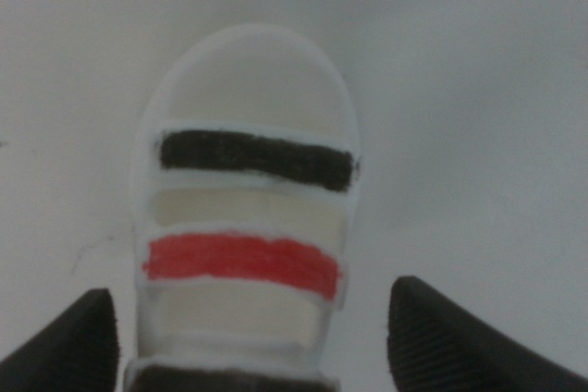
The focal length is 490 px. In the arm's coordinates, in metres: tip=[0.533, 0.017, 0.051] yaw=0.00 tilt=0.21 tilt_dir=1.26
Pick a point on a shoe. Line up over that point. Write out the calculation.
Shoe: pixel (245, 233)
Where the gripper would land: (255, 324)
Offset right in the picture ≈ -0.003 m
Offset up in the picture ≈ 0.029 m
Picture right, in the arm's axes = (cos(yaw), sin(yaw)) = (cos(0.00), sin(0.00)) = (1.000, 0.000)
Picture up, in the arm's axes = (-sin(yaw), cos(yaw)) = (0.000, 1.000)
Move = offset right * picture right + offset up * picture up = -0.003 * (1.000, 0.000) + 0.029 * (0.000, 1.000) = (-0.003, 0.029) m
Target = tip + move = (0.533, 0.017) + (-0.003, 0.029) = (0.530, 0.046) m
Length of the move = sqrt((-0.003)^2 + 0.029^2) = 0.029 m
Lined up already (within 0.02 m)? 0.029 >= 0.02, so no
